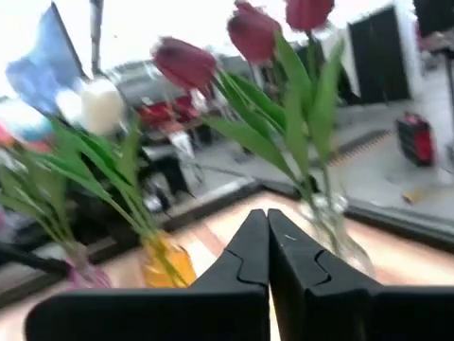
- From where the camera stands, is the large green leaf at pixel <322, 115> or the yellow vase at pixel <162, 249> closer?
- The large green leaf.
